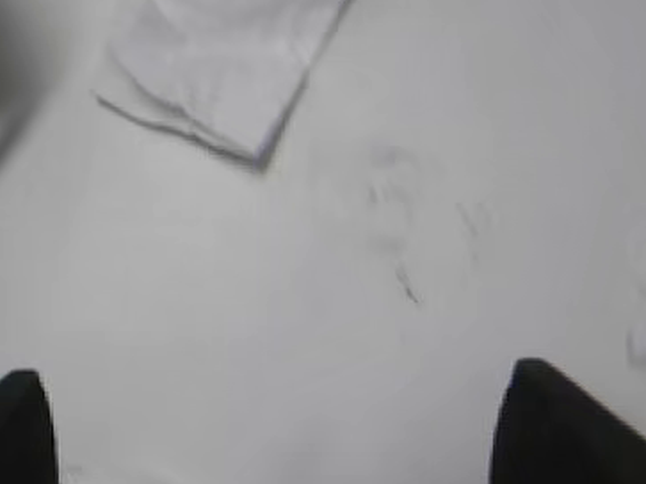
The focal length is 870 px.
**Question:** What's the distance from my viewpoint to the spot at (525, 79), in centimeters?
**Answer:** ~29.3 centimeters

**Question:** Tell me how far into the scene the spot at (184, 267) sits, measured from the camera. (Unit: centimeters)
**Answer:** ~27.7 centimeters

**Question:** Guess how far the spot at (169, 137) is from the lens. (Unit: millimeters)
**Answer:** ~285 millimeters

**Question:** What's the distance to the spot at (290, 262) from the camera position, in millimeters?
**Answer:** ~278 millimeters

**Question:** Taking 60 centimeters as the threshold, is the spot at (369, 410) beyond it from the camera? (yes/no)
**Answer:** No

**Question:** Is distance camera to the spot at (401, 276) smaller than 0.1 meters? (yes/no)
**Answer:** No

